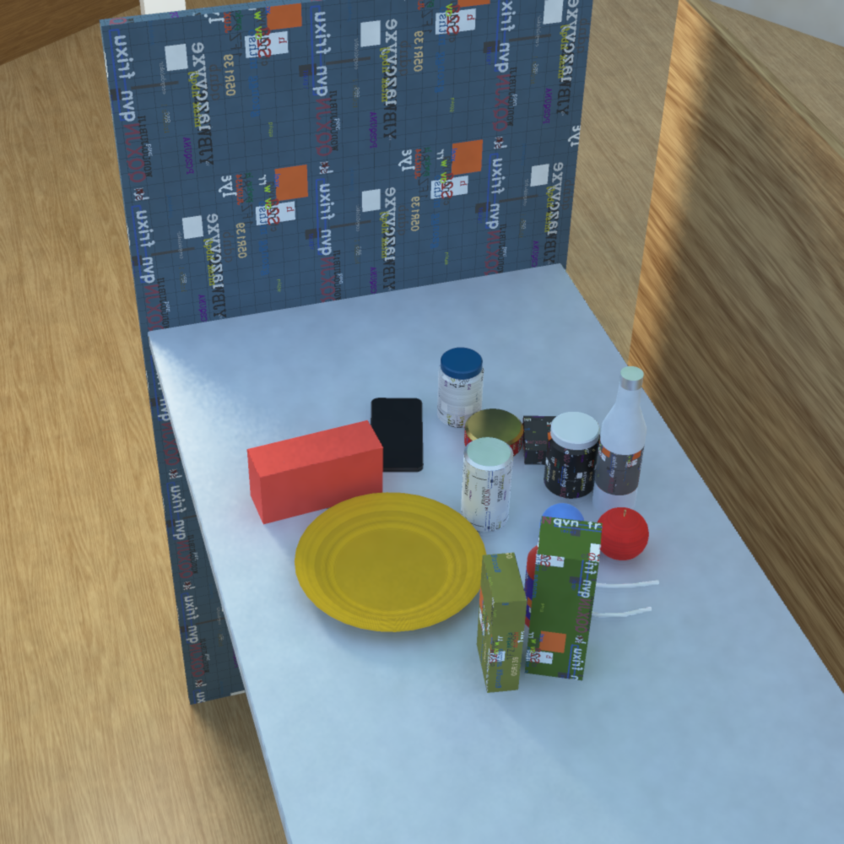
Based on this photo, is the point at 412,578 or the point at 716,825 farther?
the point at 412,578

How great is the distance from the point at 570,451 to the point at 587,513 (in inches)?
3.88

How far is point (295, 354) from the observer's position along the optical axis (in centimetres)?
232.3

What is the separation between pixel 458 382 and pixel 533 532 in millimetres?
252

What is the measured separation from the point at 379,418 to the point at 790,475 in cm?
61.9

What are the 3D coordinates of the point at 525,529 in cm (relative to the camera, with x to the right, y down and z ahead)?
(14.2, 14.8, 204.0)

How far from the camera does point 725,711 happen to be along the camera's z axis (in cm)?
181.0

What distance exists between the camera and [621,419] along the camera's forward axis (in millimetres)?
1963

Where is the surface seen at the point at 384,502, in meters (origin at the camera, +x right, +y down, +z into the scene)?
(-0.052, 0.111, 2.048)

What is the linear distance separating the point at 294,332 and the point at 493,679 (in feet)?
2.55

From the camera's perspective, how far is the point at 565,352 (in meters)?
2.34

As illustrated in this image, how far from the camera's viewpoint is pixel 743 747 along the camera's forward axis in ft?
5.81

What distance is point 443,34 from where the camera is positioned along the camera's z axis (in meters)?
2.18

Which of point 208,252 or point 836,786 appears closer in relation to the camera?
point 836,786

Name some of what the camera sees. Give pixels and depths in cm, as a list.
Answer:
- bottle [621,446]: 197.9 cm
- phone [399,432]: 217.5 cm

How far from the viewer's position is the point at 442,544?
2.00m

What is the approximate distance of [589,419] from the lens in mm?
2052

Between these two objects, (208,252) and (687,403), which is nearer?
(208,252)
